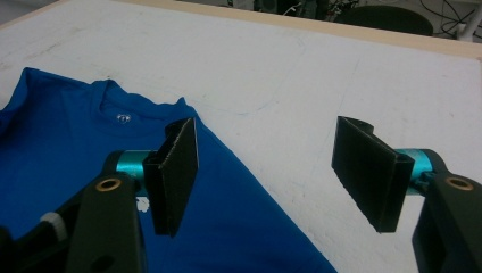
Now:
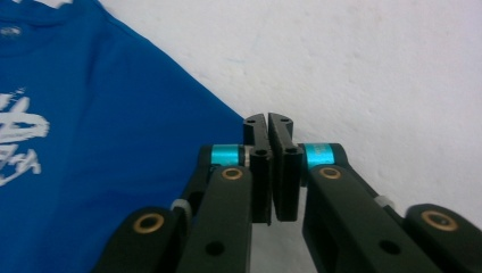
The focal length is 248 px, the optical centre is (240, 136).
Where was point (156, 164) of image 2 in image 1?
[238, 257]
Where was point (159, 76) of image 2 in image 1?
[241, 185]
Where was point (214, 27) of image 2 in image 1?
[281, 152]
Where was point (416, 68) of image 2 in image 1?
hidden
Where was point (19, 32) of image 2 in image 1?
[130, 119]
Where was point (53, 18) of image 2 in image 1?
[158, 113]
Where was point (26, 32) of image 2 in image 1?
[134, 120]
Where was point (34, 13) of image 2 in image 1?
[142, 105]
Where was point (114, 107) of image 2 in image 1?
[205, 202]
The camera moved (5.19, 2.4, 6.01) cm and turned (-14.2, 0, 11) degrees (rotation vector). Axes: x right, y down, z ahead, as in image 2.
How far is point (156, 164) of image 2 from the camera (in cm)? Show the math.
Same point in image 1: (238, 257)
Lens distortion: small
Corrected for the turn = (238, 257) rotated by (14.2, 0, -11) degrees = (254, 187)
Shift in x = 254 - 156 = 98 px
Pixels from centre = 254 - 240 = 14 px
Depth = (focal length * move right - pixels from centre * move ahead) / shift = (248 * 5.19 - 14 * 6.01) / 98 = (1287.12 - 84.14) / 98 = 1202.98 / 98 = 12.3 cm
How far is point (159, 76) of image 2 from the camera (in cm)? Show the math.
Same point in image 1: (241, 185)
Lens distortion: small
Corrected for the turn = (241, 185) rotated by (14.2, 0, -11) degrees = (244, 122)
Shift in x = 244 - 159 = 85 px
Pixels from centre = 244 - 240 = 4 px
Depth = (focal length * move right - pixels from centre * move ahead) / shift = (248 * 5.19 - 4 * 6.01) / 85 = (1287.12 - 24.04) / 85 = 1263.08 / 85 = 14.9 cm
